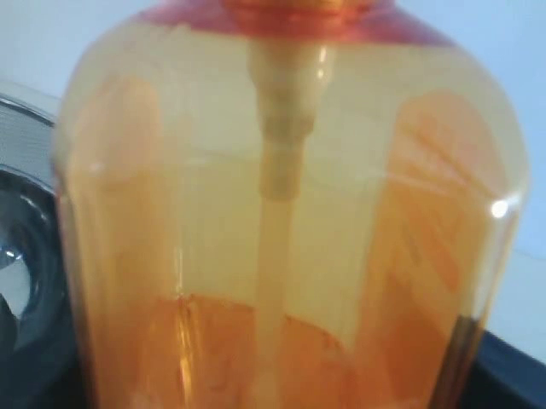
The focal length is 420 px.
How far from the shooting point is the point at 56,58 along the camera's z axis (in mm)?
423

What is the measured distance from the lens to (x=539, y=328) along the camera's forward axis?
0.411 m

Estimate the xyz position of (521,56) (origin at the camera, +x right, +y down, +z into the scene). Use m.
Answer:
(0.236, -0.122, 0.401)

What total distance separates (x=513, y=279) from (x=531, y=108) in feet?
0.612

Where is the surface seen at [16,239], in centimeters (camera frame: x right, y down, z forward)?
(-14.1, 3.0, 23.5)

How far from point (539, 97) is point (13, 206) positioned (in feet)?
1.513

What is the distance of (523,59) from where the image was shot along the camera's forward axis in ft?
1.322

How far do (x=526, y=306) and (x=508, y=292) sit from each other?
21mm

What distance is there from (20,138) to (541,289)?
52.0 centimetres

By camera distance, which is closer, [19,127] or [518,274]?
[19,127]

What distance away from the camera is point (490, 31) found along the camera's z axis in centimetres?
38.7

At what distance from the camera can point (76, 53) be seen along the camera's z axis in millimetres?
421

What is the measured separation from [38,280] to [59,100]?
0.274 metres

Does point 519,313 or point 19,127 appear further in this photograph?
point 519,313

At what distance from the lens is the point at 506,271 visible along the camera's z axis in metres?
0.477

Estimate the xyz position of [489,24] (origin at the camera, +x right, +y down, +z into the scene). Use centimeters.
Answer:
(19.6, -14.5, 38.2)

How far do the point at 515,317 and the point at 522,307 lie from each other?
27mm

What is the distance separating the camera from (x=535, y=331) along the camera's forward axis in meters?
0.404

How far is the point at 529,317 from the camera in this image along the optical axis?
420 millimetres

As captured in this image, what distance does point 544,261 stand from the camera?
51.9cm
